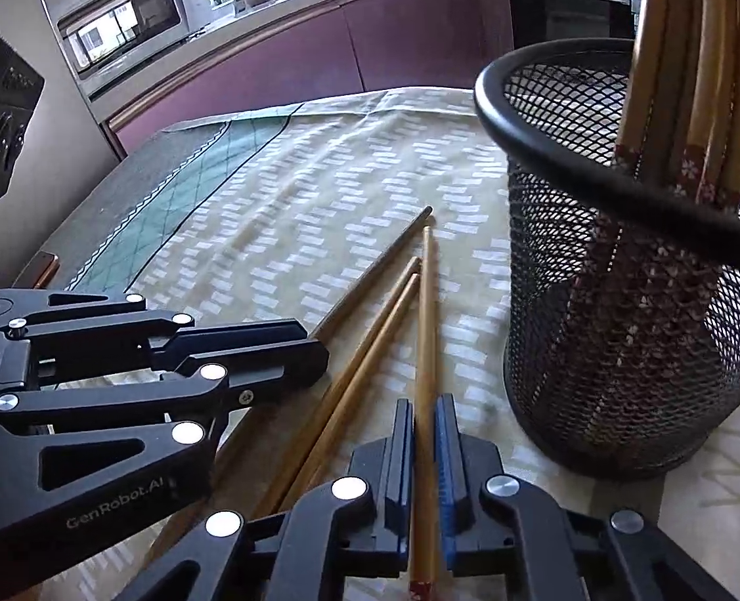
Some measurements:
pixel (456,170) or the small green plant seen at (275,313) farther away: Not in the image
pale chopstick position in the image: (425,317)
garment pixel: Not in the image
